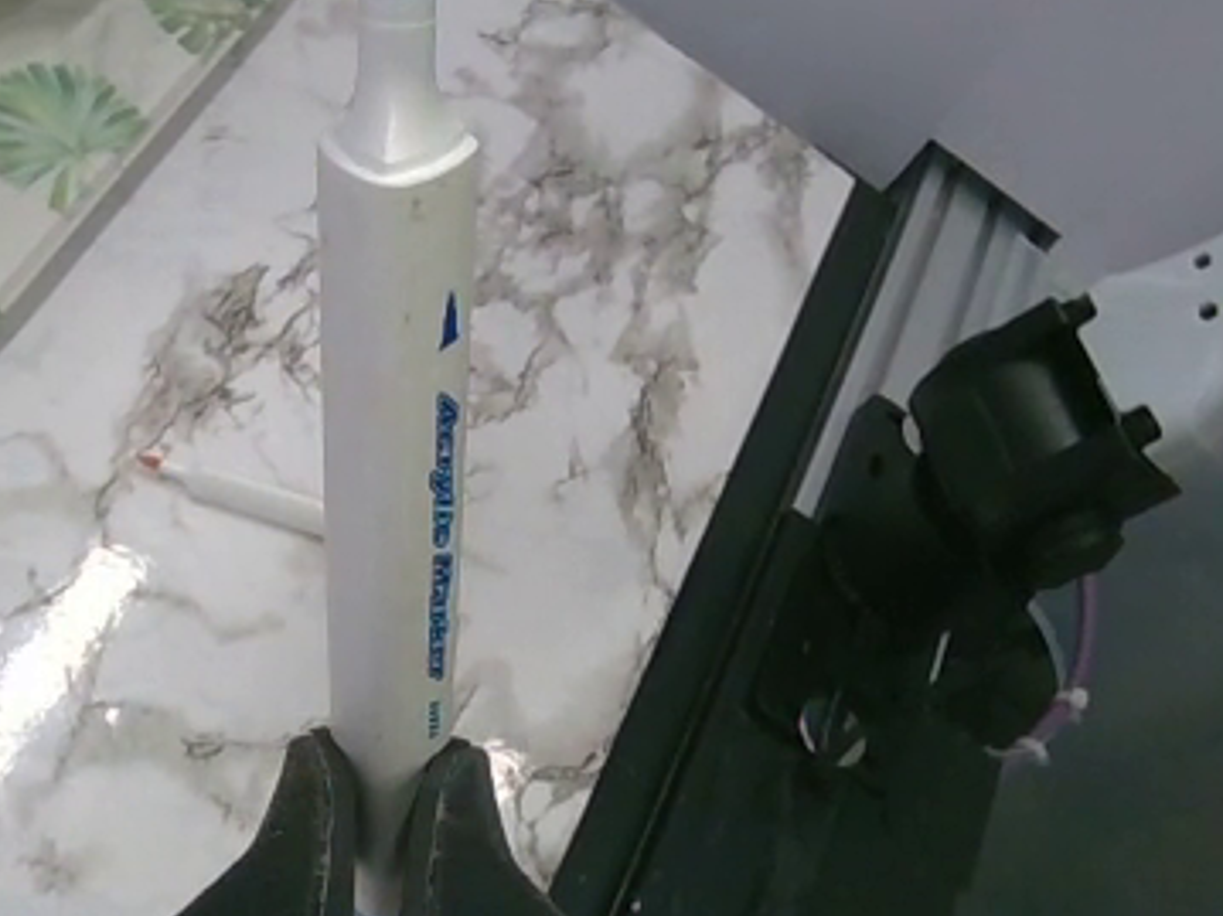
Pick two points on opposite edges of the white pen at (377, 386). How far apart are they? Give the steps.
Real size ≈ 1.2 cm
Edges: (321, 386), (468, 386)
Size in the image = 468 - 321 = 147 px
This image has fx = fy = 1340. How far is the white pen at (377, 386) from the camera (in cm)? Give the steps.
Depth = focal length × real size / size in the image = 1340 × 1.2 / 147 = 10.9 cm
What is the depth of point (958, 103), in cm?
71.5
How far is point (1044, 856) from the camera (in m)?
0.55
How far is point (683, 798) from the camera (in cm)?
48.9
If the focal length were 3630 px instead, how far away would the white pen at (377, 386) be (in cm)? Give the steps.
Depth = focal length × real size / size in the image = 3630 × 1.2 / 147 = 29.6 cm
